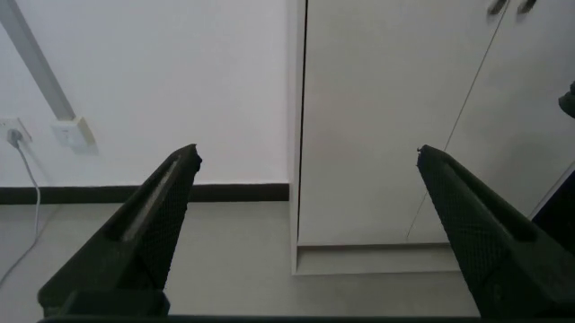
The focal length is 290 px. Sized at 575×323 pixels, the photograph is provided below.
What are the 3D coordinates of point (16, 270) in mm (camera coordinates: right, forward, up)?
(-605, 656, -240)

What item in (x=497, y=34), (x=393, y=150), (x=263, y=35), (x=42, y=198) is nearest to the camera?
(x=497, y=34)

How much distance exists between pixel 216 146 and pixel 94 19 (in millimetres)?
334

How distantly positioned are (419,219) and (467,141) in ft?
0.604

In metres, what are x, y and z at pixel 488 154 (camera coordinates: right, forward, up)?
(0.317, 0.446, 0.015)

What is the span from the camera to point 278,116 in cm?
65.3

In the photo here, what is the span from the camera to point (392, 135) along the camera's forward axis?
0.419 m

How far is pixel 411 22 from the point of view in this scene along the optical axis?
0.323m

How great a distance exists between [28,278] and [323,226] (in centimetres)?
66.3

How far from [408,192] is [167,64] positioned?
517 millimetres

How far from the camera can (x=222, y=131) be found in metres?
0.672

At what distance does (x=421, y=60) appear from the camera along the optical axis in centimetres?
35.0

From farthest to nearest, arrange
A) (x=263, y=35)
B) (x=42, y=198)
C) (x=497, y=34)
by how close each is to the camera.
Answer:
1. (x=42, y=198)
2. (x=263, y=35)
3. (x=497, y=34)

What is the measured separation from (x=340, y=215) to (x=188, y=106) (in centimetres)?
39.3

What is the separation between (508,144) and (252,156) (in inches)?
19.87

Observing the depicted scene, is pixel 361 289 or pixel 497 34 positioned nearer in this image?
pixel 497 34

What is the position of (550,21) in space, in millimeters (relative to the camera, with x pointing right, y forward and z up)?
(307, 330, 165)

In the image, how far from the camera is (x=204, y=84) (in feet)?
1.990

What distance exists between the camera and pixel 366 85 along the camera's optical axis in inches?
14.47

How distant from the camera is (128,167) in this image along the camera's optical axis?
722 millimetres

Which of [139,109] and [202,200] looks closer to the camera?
[139,109]

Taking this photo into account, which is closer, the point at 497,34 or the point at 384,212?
the point at 497,34

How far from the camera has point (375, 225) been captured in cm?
55.5
